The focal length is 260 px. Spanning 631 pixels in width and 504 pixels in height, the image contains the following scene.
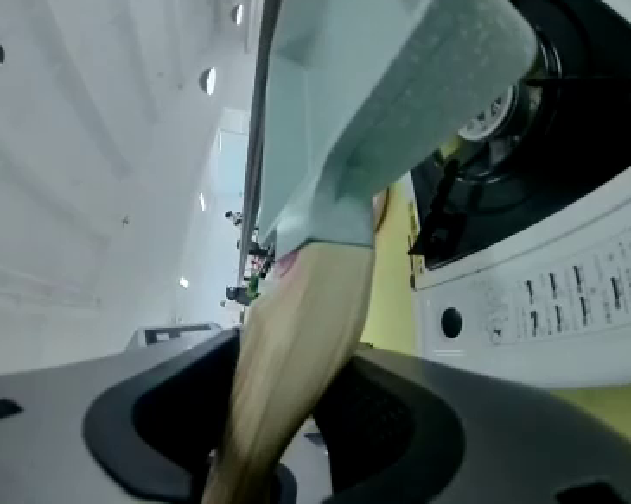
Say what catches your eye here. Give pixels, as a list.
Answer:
- handle (270, 425)

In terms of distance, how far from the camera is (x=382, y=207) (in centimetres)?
49.1

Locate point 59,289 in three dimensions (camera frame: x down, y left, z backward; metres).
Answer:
(0.706, 3.570, -2.711)

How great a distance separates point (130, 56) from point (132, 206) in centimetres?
289.2

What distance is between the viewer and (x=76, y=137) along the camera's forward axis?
8.483ft

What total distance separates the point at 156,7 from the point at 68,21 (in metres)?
2.287

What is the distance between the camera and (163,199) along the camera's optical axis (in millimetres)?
4605

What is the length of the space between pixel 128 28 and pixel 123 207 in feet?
11.080

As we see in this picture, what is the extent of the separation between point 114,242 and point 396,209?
5394mm

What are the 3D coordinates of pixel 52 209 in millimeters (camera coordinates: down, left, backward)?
(-431, 3597, -2500)

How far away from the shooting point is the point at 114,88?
9.852 feet

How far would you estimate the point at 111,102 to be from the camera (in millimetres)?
3066

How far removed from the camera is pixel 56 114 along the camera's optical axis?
80.24 inches

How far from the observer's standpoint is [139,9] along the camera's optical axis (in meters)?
2.540

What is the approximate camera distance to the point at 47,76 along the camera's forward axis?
1644mm
